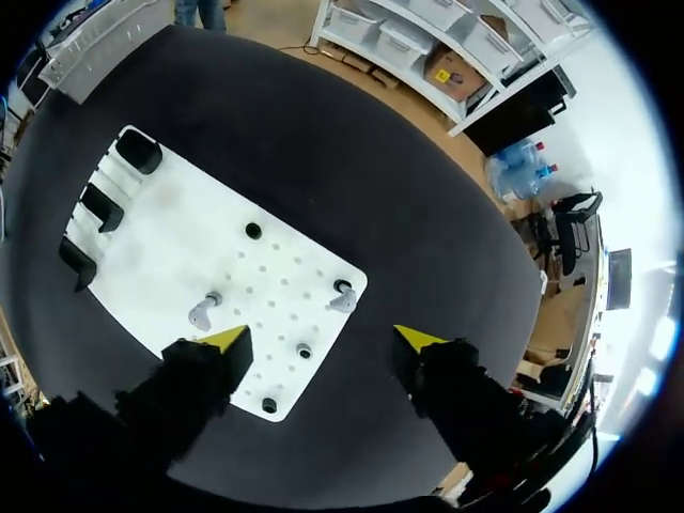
The nearer to the camera, of the spot at column 307, row 311 and the earbuds at column 204, row 312, is the earbuds at column 204, row 312.
The nearer to the camera, of the spot at column 507, row 185 and the spot at column 320, row 323, is the spot at column 320, row 323.
The nearer to the camera, of the spot at column 257, row 133 and the spot at column 182, row 273, is the spot at column 182, row 273.
The z-distance from the camera to the spot at column 233, row 417 is 148 millimeters.
The direct distance between the earbuds at column 204, row 312 and the spot at column 182, row 273 works out to 47 millimeters.
The straight-line distance between the spot at column 307, row 311 and the spot at column 233, row 417 is 126 millimeters.
